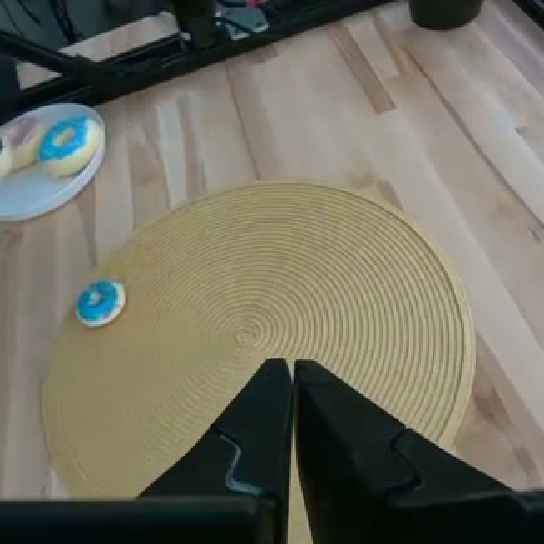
Answer: to be horizontally centred in the photo, the blue-iced donut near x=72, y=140 moves right.
The blue-iced donut near x=72, y=140 is offset from the white plate near x=27, y=193, in the camera's directions, by 5 centimetres right, 6 centimetres up and 0 centimetres back.
